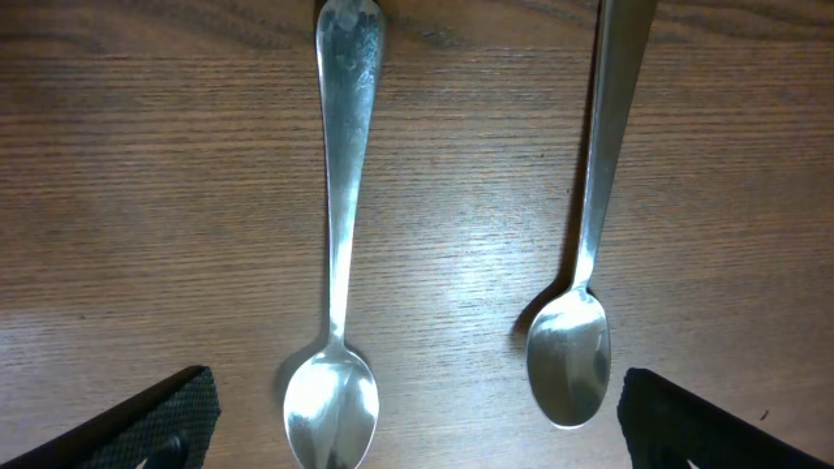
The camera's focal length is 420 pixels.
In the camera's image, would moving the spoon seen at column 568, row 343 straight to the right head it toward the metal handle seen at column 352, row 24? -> No
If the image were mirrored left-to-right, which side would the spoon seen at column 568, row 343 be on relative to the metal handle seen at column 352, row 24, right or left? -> Left
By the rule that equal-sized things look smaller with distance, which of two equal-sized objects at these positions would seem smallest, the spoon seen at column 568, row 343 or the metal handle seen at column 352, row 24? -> The spoon
